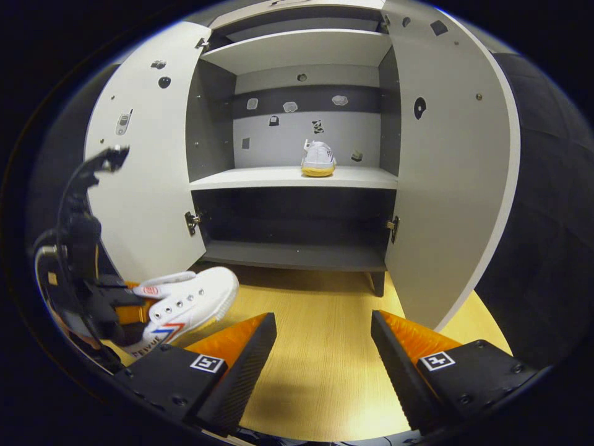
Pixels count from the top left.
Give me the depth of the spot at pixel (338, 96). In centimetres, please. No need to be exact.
approximately 49 cm
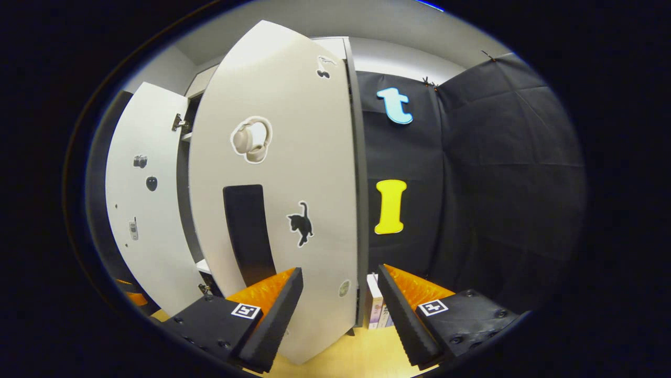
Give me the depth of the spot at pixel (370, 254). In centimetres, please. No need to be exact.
approximately 77 cm
